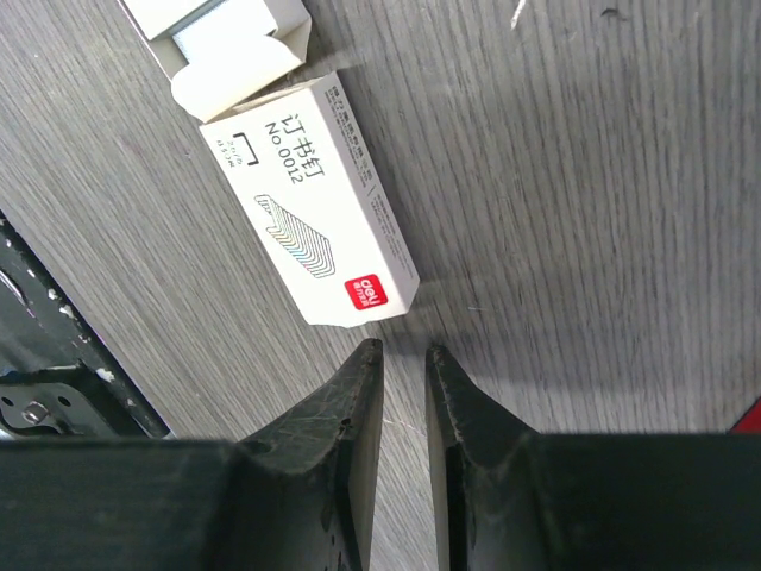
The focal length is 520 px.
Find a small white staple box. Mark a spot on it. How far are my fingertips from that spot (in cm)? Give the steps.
Where the fingertips would meet: pixel (401, 354), depth ≈ 14.9 cm
Small white staple box: pixel (287, 143), depth ≈ 10.3 cm
Ahead = object depth - fingertip depth = 10.3 - 14.9 = -4.6 cm
Right of the fingertips ≈ -2.2 cm
Down from the fingertips ≈ -4.8 cm
Straight-line distance = √(ahead² + right² + down²) = √((-4.6)² + (-2.2)² + (-4.8)²) = 7.0 cm
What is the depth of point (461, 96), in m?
0.105
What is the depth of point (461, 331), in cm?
14.2
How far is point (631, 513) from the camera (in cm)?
3.1
